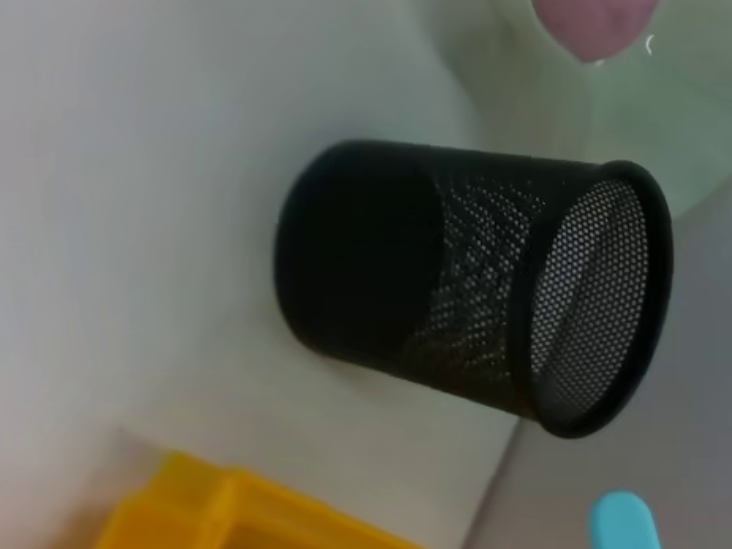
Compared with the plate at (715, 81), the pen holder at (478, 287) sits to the left in the photo.
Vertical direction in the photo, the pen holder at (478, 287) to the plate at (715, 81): up.
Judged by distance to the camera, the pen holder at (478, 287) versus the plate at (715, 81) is closer.
